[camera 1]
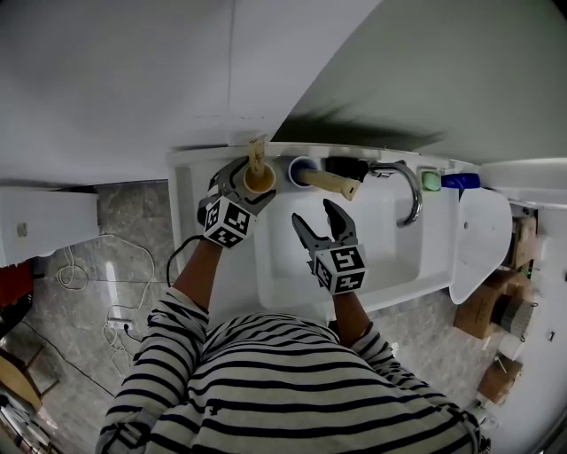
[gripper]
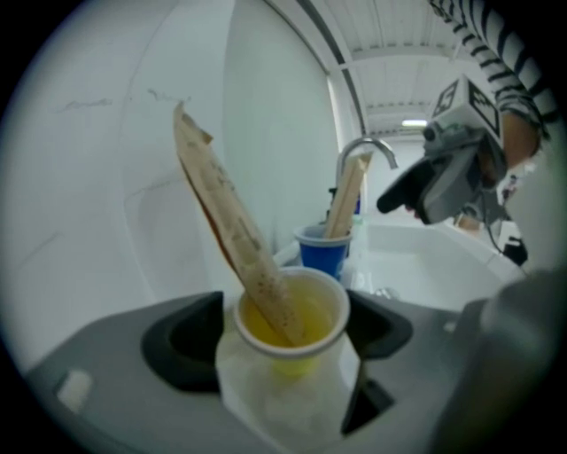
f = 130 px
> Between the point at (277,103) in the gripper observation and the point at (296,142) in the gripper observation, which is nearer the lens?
the point at (277,103) in the gripper observation
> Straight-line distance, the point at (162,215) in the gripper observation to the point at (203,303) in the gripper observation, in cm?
approximately 18.1 centimetres
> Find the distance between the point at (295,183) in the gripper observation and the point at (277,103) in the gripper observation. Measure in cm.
approximately 32.4 centimetres
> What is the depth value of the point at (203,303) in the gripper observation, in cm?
approximately 7.1 centimetres
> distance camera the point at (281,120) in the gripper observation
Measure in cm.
approximately 42.4 centimetres
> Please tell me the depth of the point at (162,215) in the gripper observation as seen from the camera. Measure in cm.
approximately 16.7 centimetres
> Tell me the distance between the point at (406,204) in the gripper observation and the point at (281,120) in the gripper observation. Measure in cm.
approximately 49.5 centimetres
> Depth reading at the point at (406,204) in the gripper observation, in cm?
approximately 13.6 centimetres
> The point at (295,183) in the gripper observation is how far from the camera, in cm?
approximately 52.8 centimetres
